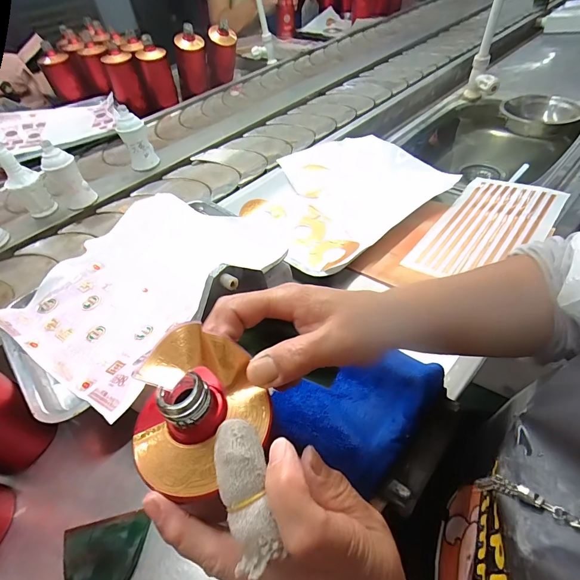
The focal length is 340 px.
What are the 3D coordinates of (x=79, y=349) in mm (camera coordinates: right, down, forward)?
(-259, 73, 422)

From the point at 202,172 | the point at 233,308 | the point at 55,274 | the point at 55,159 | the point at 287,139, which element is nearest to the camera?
the point at 233,308

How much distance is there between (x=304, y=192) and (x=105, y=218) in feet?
1.293

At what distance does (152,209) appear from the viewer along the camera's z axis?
59.3 centimetres

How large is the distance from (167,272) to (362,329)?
14.27 inches

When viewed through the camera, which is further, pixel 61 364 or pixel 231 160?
pixel 231 160

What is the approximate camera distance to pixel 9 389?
366 mm

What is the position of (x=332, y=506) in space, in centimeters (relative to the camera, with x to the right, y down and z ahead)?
(2.3, 12.0, 19.0)

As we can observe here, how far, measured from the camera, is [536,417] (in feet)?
0.670

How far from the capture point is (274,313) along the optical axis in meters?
0.219

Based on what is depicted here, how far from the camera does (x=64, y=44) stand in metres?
1.089

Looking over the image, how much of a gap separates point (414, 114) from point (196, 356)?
93.1cm

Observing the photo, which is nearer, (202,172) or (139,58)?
(202,172)

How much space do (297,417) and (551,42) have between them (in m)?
1.594

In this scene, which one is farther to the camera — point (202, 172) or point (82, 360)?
point (202, 172)

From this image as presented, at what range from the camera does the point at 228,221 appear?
542 mm

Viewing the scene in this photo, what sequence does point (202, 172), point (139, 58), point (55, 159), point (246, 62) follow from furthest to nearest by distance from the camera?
point (246, 62) → point (139, 58) → point (202, 172) → point (55, 159)

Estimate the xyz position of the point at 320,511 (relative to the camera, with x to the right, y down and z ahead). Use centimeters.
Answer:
(1.3, 9.8, 15.2)

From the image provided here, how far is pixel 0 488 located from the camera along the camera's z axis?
1.183ft

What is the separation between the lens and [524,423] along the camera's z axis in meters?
0.209

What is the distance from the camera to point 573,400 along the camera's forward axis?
19.4cm

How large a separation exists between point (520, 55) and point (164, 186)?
1.218m

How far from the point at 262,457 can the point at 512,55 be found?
4.629ft
